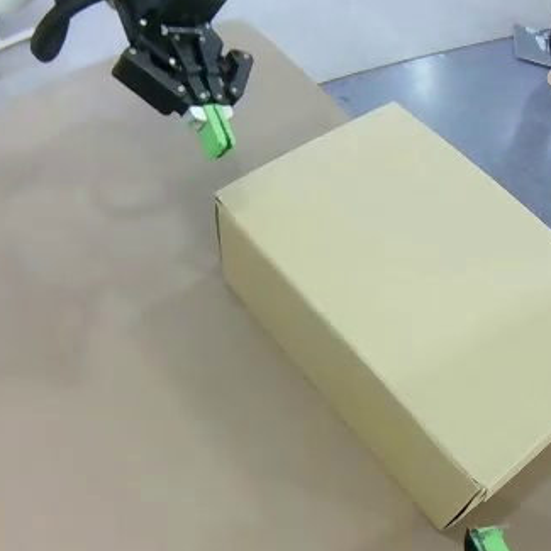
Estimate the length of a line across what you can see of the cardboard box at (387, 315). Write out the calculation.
Real span ≈ 24.7 cm
Edge pixels: (312, 380), (518, 203)
Span in the image = sqrt((518 - 312)^2 + (380 - 203)^2) = 272 px
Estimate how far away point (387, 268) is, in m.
0.486
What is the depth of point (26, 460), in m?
0.523
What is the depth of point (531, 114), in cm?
229.2
